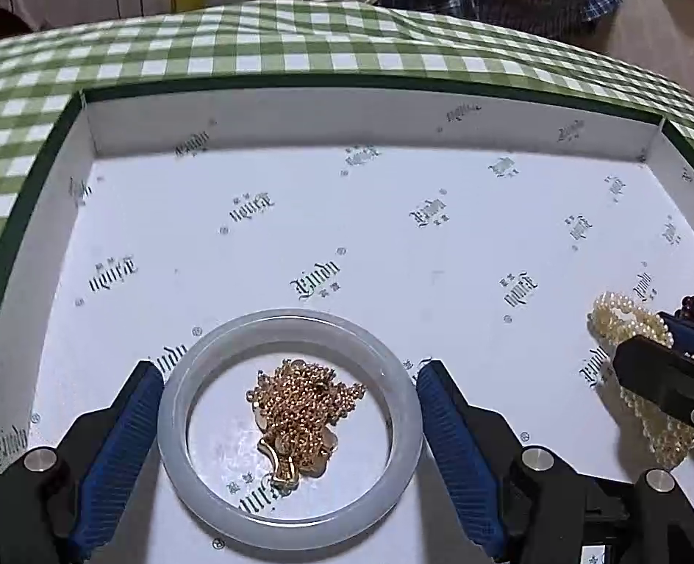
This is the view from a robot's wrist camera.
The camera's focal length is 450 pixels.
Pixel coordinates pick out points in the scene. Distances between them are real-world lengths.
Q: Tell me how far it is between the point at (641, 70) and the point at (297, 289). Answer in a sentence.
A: Between the point at (641, 70) and the point at (297, 289), the distance is 57.2 cm.
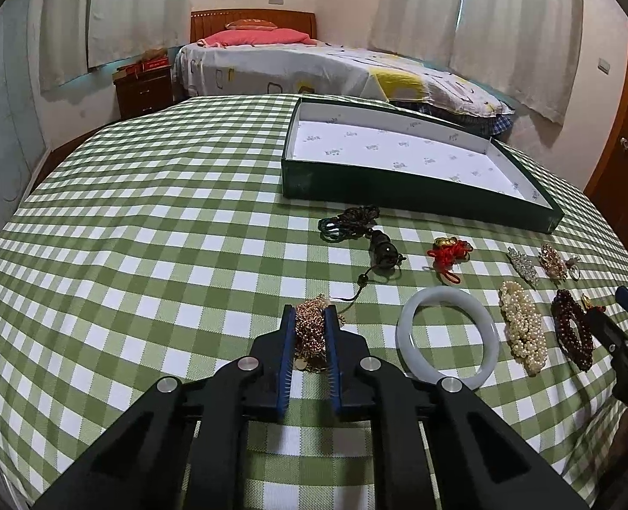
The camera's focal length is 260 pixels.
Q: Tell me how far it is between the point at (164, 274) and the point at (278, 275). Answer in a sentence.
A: Between the point at (164, 274) and the point at (278, 275), the distance is 7.5 cm.
